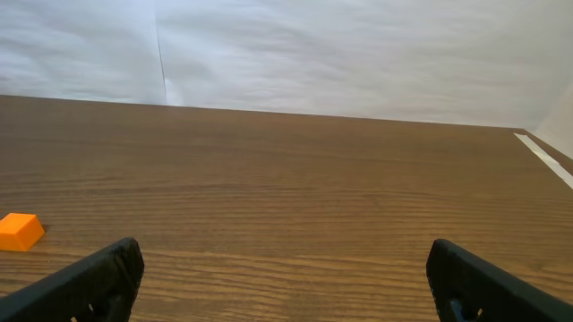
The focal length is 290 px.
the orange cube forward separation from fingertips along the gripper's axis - 14.5 centimeters
